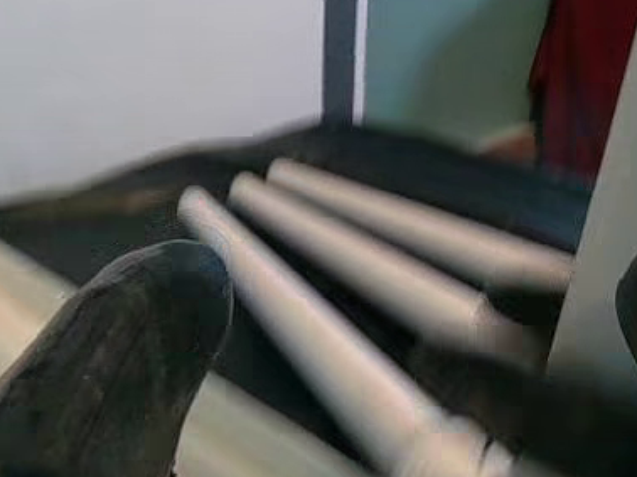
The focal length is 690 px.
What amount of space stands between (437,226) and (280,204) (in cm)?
13.6

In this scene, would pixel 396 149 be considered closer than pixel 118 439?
No

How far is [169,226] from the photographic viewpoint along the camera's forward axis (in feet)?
1.922

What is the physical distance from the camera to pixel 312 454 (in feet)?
1.007

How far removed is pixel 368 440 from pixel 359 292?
16.5 centimetres

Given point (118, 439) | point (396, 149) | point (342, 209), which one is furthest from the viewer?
point (396, 149)

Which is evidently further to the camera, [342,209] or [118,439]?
[342,209]

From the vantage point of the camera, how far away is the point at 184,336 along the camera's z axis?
8.6cm

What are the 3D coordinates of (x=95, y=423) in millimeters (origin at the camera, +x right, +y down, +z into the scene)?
(-21, 17, 66)

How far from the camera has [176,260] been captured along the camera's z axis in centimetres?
8.9

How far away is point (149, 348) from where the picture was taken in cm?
7.6

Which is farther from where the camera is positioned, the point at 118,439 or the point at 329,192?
the point at 329,192

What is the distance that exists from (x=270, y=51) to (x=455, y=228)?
0.472 metres

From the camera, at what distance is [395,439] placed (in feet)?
0.979

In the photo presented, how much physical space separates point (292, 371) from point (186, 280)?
1.034ft

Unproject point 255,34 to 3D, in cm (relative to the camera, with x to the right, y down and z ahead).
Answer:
(-7.8, -25.9, 86.6)

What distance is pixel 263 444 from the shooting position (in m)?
0.316

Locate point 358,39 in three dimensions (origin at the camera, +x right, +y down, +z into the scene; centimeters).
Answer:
(6.0, -29.3, 99.5)

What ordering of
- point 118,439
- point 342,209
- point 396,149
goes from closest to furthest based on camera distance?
1. point 118,439
2. point 342,209
3. point 396,149

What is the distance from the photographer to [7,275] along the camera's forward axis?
44.6 cm

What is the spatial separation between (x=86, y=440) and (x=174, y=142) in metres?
0.786

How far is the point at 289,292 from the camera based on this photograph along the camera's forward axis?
0.422 metres
